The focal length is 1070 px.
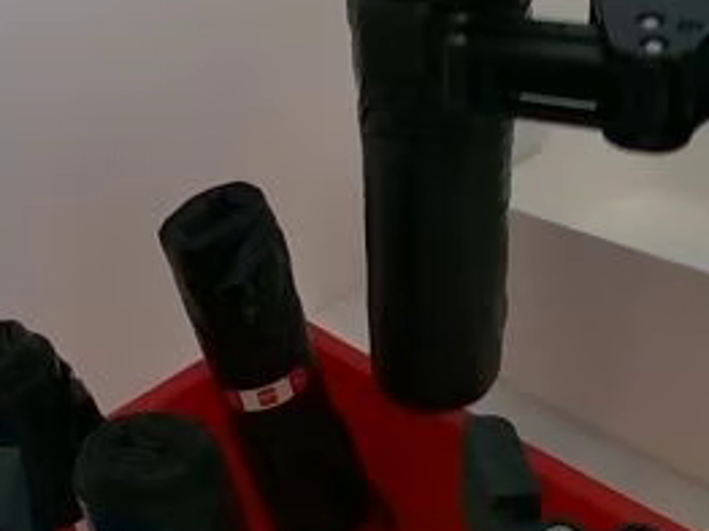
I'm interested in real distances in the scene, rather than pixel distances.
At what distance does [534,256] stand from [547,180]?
18.1 centimetres

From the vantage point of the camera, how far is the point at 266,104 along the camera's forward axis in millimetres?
582

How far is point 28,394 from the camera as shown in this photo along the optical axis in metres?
0.350

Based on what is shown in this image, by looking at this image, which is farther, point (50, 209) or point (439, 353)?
point (50, 209)

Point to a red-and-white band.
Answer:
(266, 399)

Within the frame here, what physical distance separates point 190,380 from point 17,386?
14.3 centimetres

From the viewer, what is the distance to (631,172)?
0.651m

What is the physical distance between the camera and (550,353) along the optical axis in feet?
1.622

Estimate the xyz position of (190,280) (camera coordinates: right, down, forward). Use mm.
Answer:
(-61, 5, 395)

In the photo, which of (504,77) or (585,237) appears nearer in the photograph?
(504,77)

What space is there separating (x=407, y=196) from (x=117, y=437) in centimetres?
10.1

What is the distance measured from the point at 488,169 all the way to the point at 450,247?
0.025 metres

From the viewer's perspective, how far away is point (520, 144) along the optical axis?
0.620 meters

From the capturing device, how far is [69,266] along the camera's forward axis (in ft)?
1.763

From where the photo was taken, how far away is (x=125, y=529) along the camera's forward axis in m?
0.278

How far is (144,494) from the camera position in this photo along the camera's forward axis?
0.903ft

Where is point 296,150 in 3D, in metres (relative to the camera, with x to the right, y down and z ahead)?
(-0.033, -0.065, 0.603)

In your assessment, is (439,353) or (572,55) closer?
(572,55)
